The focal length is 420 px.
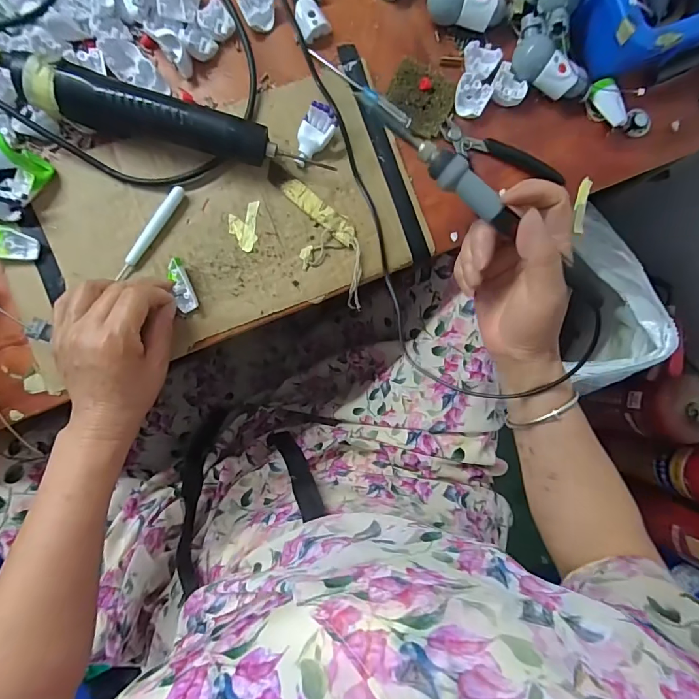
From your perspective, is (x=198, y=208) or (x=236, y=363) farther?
(x=236, y=363)

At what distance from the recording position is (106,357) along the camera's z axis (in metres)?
0.30

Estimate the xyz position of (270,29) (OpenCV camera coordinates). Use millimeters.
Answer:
(-73, -297, 392)

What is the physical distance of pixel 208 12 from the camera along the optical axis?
0.38 m

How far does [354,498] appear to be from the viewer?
1.294ft

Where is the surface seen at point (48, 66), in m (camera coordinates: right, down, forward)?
(-0.231, -0.217, 0.323)

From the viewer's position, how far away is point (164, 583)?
41.2 centimetres

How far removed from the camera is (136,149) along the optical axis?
37.9cm

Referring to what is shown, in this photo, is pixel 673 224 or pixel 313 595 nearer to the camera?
pixel 313 595

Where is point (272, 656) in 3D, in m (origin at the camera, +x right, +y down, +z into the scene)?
(-0.033, 0.133, 0.183)

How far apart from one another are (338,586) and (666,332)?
0.47 metres

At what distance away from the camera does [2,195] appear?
13.16 inches

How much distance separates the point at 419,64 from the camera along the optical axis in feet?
1.31

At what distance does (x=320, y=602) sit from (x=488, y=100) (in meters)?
0.43

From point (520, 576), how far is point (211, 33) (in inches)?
18.93

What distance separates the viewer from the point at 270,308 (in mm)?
388

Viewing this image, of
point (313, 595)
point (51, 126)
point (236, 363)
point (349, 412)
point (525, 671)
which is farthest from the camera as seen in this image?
point (236, 363)

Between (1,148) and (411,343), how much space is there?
408 millimetres

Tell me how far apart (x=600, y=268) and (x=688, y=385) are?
0.40 meters

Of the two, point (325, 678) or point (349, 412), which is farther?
point (349, 412)

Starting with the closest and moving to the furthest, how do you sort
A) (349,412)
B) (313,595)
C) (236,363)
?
(313,595) < (349,412) < (236,363)

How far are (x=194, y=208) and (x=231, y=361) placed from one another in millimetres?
344

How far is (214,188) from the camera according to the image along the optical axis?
385 millimetres
